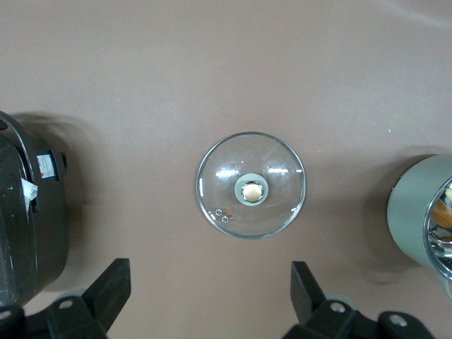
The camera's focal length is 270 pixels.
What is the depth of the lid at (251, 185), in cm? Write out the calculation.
Physical size: about 23.9 cm
Edges: (197, 185), (305, 185)
Size in pixels = 305 - 197 = 108 px
Depth = focal length * physical size / size in pixels = 270 * 23.9 / 108 = 59.8 cm
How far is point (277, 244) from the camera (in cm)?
62.7
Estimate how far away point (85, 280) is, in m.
0.651
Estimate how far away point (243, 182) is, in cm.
56.8
